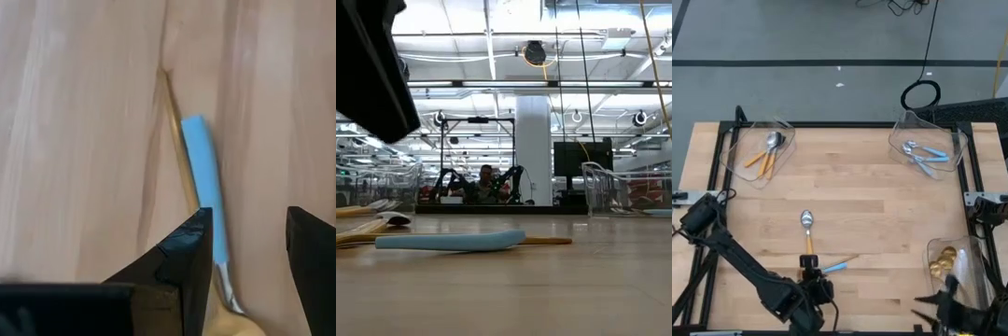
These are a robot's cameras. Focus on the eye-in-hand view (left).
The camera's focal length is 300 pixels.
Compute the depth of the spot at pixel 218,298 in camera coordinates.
16.0 centimeters
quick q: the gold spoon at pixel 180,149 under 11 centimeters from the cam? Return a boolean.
false
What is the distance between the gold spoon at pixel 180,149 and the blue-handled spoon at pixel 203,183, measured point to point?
3.1 centimeters
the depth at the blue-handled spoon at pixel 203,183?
17.3 centimeters
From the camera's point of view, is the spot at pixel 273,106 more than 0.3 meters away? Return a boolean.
false
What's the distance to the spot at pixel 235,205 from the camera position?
16.7 centimeters
